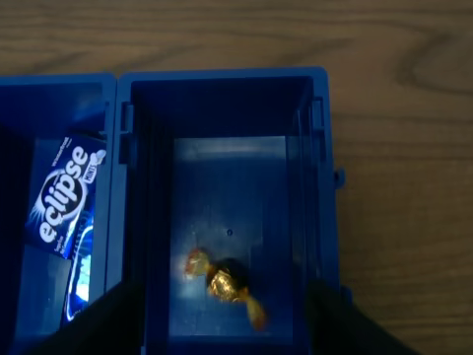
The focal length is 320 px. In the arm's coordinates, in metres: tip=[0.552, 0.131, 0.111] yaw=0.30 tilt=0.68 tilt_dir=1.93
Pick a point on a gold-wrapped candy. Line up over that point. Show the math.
Gold-wrapped candy: at (230, 279)
Going straight down, the gripper lands at: (236, 259)
Error right in the image: about -0.004 m
Error up in the image: about -0.012 m
Image right, in the arm's axes = (cos(yaw), sin(yaw)) = (cos(0.30), sin(0.30)) = (0.955, 0.296)
Image up, in the arm's axes = (-sin(yaw), cos(yaw)) = (-0.296, 0.955)
Move = error right * image right + error up * image up = -0.004 * (0.955, 0.296) + (-0.012) * (-0.296, 0.955) = (0.000, -0.013) m
New position = tip + move = (0.552, 0.131) + (0.000, -0.013) = (0.552, 0.118) m
Length of the move = sqrt(0.000^2 + (-0.013)^2) = 0.013 m
Lined up already (within 0.02 m)? 0.013 < 0.02, so yes
